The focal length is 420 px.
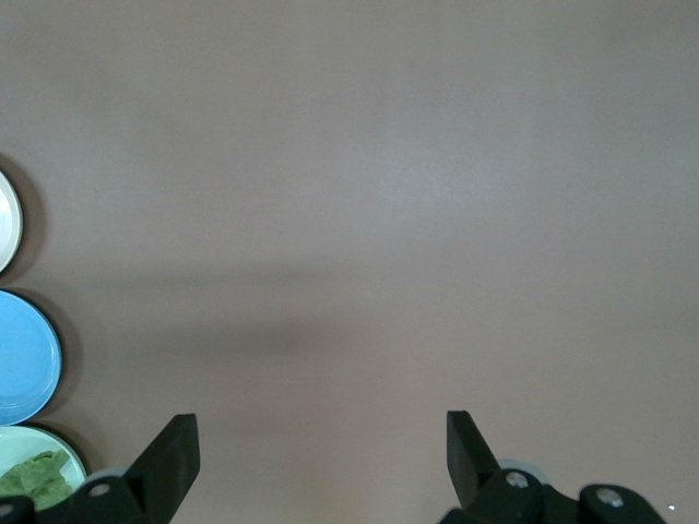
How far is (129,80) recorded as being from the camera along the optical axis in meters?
0.556

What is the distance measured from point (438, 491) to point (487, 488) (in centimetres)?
60.4

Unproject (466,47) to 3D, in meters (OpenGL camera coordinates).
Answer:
(0.149, 0.282, -0.546)

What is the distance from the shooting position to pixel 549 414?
611mm

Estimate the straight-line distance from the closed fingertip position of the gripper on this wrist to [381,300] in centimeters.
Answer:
43.2

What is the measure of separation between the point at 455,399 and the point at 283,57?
0.528 meters

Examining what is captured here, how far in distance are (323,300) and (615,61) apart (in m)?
0.499

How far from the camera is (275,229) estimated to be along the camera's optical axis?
58.1 centimetres

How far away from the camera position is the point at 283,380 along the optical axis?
23.96 inches

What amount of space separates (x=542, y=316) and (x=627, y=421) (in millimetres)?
208

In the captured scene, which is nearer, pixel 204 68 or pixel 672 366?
pixel 204 68

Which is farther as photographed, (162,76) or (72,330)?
(72,330)

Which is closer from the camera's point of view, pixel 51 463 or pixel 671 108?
pixel 671 108

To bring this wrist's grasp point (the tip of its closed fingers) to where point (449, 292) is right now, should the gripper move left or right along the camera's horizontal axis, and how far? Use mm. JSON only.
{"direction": "right", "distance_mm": 146}

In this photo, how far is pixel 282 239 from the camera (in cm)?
58.3

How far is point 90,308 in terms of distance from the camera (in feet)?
1.958

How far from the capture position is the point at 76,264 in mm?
589

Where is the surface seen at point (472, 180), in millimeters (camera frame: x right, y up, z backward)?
(163, 112, -571)

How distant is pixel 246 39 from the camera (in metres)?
0.549

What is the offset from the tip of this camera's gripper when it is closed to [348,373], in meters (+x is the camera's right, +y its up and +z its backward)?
(0.006, -0.098, -0.443)

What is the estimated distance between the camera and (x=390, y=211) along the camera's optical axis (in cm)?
57.7

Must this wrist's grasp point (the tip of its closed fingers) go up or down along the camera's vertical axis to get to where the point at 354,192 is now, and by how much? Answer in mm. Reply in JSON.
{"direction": "up", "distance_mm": 156}

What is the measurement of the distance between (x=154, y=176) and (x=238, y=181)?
0.115 meters

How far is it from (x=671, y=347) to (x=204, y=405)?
675 mm

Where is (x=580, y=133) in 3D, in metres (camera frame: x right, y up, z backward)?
(0.305, 0.174, -0.560)
